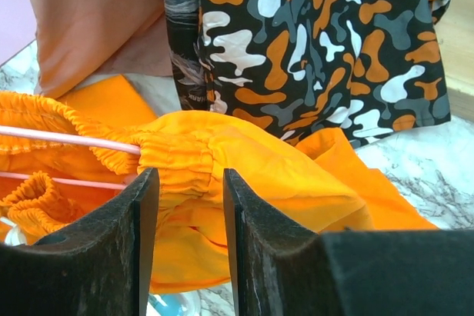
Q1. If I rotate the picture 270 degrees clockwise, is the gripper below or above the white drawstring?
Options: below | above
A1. above

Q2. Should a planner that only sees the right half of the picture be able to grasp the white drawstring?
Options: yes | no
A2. no

